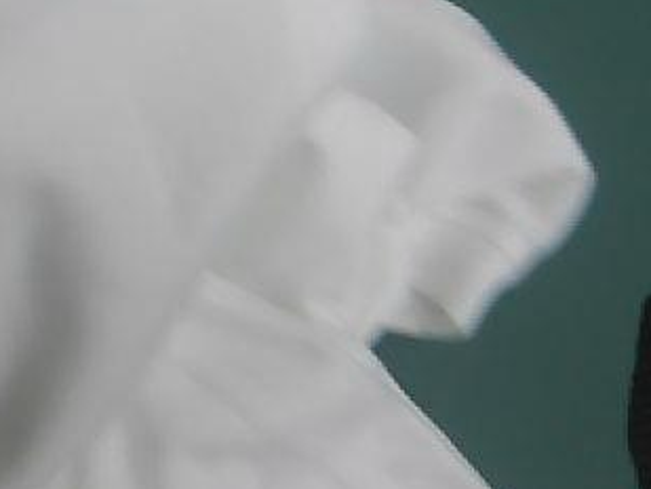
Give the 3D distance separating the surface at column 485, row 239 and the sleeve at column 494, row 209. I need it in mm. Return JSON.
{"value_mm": 7}
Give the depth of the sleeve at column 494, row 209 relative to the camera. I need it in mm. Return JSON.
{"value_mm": 244}
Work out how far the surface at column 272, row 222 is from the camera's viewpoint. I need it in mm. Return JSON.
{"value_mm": 239}
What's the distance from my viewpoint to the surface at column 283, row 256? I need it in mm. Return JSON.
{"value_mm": 239}
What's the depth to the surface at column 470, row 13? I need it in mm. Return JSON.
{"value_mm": 252}
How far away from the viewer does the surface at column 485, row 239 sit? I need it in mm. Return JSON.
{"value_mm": 244}
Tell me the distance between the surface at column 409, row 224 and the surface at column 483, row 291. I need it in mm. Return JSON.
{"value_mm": 23}
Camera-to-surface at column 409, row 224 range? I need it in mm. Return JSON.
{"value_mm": 241}
